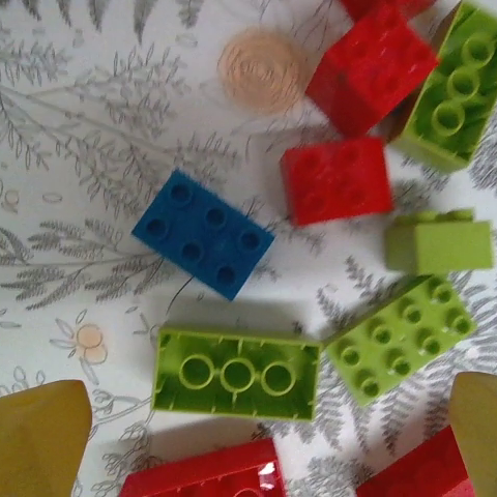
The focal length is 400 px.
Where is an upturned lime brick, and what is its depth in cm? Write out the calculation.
Location: (237, 372)
Endpoints: (233, 415), (240, 331)
Apparent size = √((240 - 233)² + (415 - 331)²) = 84 px
Actual size ≈ 3.2 cm
Distance = focal length × actual size / apparent size = 400 × 3.2 / 84 = 15.2 cm
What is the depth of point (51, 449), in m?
0.080
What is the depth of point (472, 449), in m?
0.085
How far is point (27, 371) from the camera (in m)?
0.170
